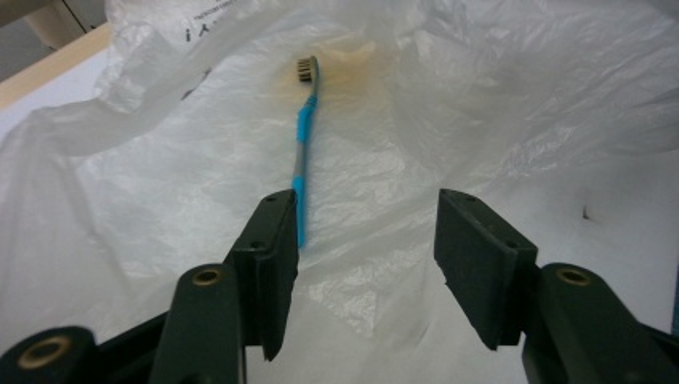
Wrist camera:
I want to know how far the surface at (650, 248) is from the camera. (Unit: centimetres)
18.8 cm
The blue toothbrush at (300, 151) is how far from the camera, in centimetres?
24.3 cm
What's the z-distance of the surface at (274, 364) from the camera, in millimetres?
169 mm
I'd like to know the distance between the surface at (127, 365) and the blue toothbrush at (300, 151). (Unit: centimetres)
19.0 cm
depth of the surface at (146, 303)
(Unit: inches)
7.6 in
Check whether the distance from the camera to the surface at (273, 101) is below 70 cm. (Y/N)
Y
